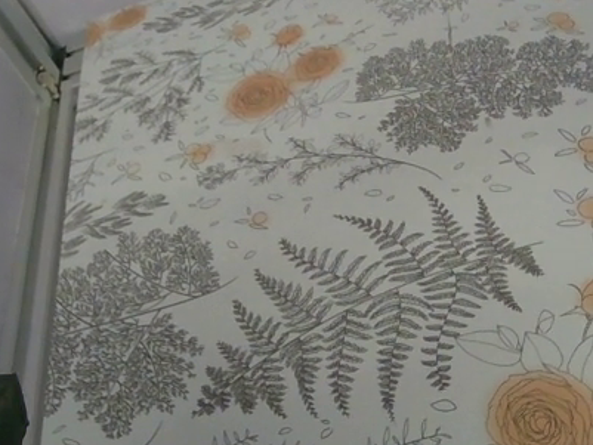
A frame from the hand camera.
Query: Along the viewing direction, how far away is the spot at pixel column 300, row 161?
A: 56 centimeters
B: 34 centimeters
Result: B: 34 centimeters
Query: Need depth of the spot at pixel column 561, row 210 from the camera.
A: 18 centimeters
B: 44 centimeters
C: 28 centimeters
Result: C: 28 centimeters
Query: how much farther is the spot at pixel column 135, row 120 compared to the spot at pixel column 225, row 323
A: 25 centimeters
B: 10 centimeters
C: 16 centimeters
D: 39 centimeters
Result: B: 10 centimeters
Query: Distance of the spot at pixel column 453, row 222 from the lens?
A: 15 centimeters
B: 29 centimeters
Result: B: 29 centimeters
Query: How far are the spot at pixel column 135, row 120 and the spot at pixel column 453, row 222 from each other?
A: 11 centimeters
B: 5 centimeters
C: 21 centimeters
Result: C: 21 centimeters
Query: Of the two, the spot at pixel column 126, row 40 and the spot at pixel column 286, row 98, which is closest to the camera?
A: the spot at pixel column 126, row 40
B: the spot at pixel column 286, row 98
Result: B: the spot at pixel column 286, row 98
